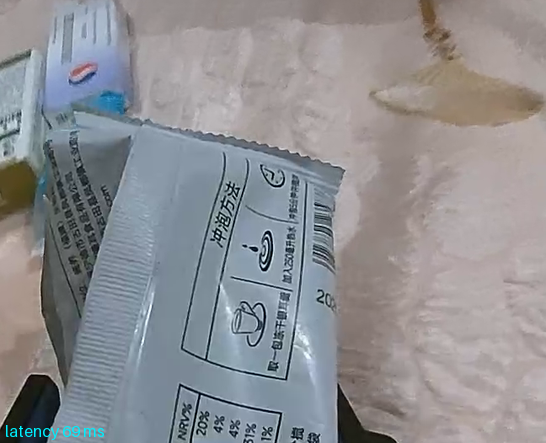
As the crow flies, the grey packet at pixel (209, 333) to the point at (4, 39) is 0.36 meters.
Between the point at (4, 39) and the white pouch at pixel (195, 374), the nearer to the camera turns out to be the white pouch at pixel (195, 374).
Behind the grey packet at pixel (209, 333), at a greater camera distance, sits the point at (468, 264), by 0.07 meters.
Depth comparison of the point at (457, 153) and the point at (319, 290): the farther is the point at (457, 153).
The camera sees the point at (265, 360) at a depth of 0.09 meters.
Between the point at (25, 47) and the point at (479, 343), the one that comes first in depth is the point at (479, 343).
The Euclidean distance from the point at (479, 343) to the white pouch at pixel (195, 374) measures 0.09 meters.
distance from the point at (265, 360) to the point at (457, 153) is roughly 0.13 meters
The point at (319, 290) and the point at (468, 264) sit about 0.08 meters from each other.
